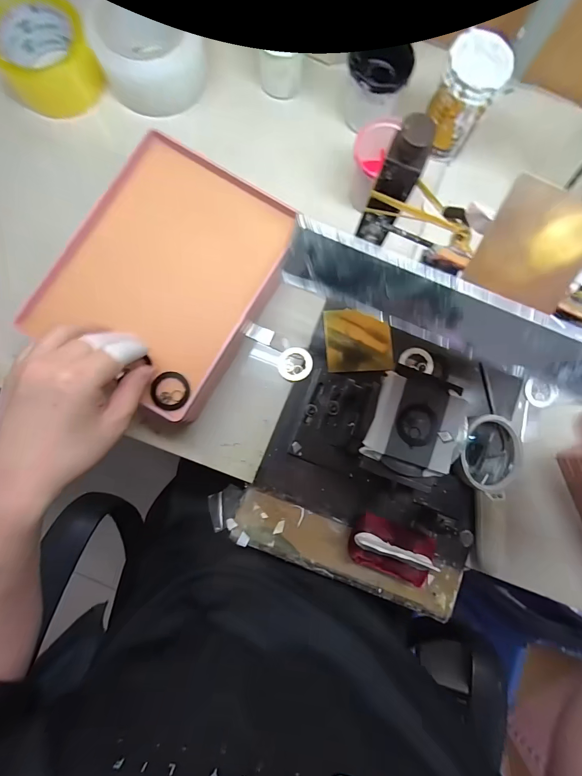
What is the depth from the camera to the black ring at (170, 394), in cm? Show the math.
Edges: (149, 391), (190, 391)
Actual size parallel to the image plane ≈ 4.0 cm
Size in the image = 190 - 149 = 41 px
Focal length ≈ 340 px
Depth = focal length * actual size / size in the image = 340 * 4.0 / 41 = 33.2 cm
